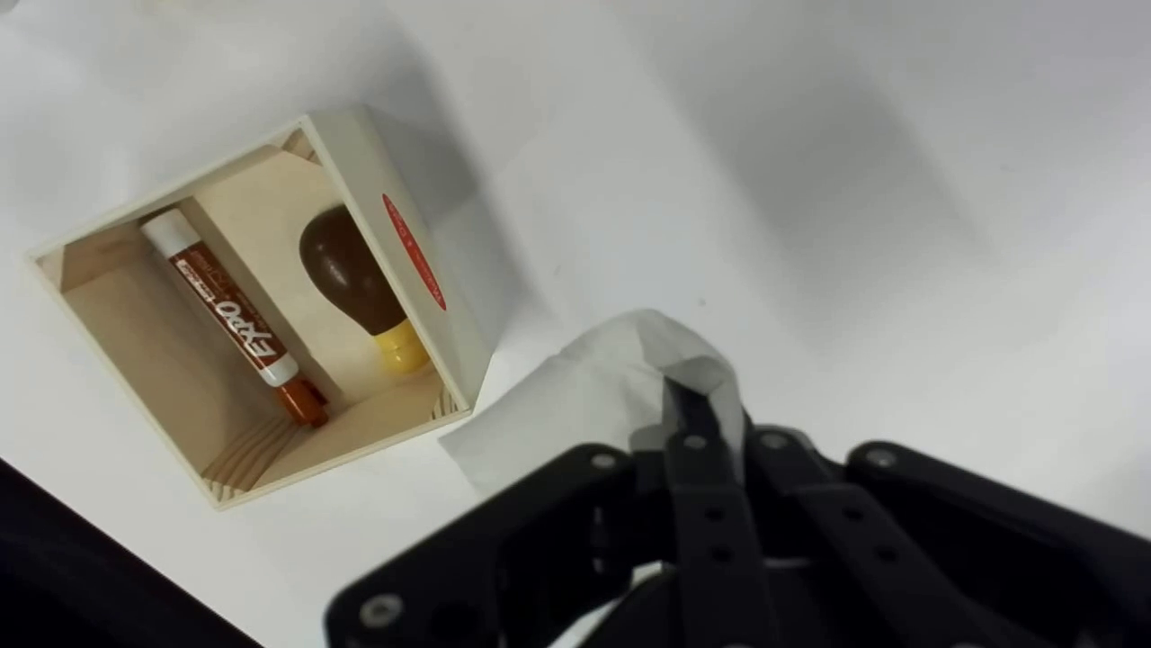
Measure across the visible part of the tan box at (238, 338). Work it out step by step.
True size ≈ 14.1 cm
Edge pixels: (132, 392), (431, 242)
Size in the image = √((431 − 132)² + (392 − 242)²) = 335 px
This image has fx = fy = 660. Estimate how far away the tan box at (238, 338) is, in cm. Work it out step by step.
Distance = focal length × true size ÷ size in the image = 660 × 14.1 ÷ 335 = 27.8 cm
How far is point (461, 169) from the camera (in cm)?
30.1
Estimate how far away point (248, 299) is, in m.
0.32
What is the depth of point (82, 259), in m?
0.27
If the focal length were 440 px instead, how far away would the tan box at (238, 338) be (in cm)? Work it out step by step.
Distance = focal length × true size ÷ size in the image = 440 × 14.1 ÷ 335 = 18.5 cm
